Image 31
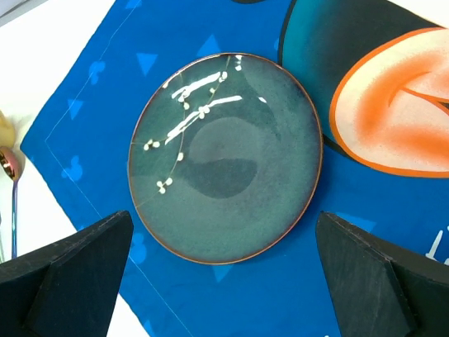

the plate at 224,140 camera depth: 13.5 inches
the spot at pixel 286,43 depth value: 13.3 inches
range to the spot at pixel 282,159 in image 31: 12.2 inches
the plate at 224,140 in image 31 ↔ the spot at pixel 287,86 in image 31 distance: 3.3 inches
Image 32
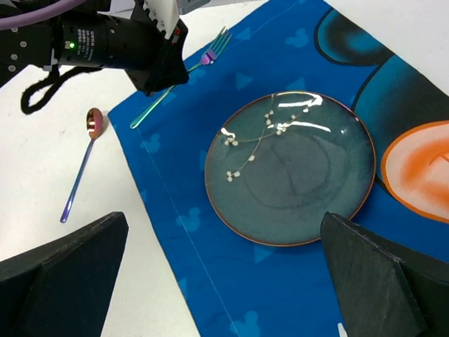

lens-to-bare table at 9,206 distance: 23.2 inches
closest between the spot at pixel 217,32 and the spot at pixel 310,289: the spot at pixel 310,289
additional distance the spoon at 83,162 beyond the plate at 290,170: 5.7 inches
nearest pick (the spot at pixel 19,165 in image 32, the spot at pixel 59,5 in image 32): the spot at pixel 59,5 in image 32
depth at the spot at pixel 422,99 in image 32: 16.2 inches
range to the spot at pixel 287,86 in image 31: 12.1 inches
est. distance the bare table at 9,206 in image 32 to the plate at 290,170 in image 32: 20.3 inches
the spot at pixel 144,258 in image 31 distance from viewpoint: 14.5 inches
